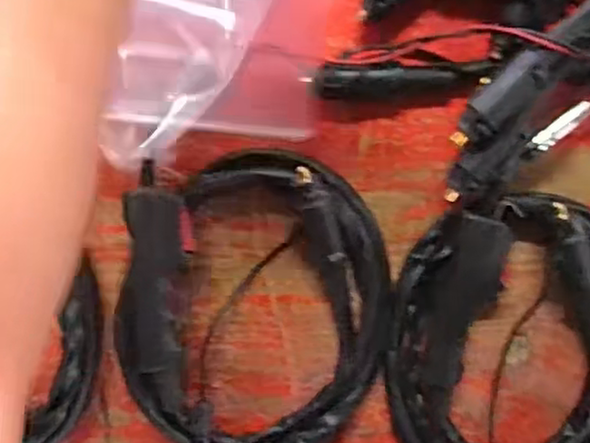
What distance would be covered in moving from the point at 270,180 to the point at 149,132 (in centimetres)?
11.3

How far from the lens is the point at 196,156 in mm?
636

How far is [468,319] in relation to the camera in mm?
596

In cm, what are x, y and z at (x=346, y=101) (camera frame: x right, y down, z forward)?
(4.5, -10.4, 59.2)

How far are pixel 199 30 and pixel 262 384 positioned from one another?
1.039 ft

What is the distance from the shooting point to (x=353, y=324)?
1.996 feet

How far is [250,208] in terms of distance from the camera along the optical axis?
0.621 m

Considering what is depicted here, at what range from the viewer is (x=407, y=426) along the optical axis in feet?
2.002

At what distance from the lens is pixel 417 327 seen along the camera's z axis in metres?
0.606

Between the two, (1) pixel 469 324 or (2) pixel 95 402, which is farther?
(2) pixel 95 402

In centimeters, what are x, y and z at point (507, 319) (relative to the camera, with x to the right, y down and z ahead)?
(19.0, 8.7, 59.1)

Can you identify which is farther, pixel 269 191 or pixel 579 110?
pixel 269 191

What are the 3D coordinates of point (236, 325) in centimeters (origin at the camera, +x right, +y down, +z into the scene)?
(-5.3, 9.6, 63.4)

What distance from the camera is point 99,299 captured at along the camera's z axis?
2.077 feet

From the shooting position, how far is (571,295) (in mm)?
586

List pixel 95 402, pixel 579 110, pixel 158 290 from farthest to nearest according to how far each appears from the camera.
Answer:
pixel 95 402 → pixel 158 290 → pixel 579 110

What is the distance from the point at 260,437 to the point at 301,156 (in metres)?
0.253

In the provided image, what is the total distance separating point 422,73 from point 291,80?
0.111 meters

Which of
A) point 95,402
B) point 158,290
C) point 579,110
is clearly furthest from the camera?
point 95,402

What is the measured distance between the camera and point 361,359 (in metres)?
0.609

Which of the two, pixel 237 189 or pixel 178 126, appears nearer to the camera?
pixel 178 126

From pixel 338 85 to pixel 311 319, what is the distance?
214 millimetres

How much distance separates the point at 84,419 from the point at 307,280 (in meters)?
0.261
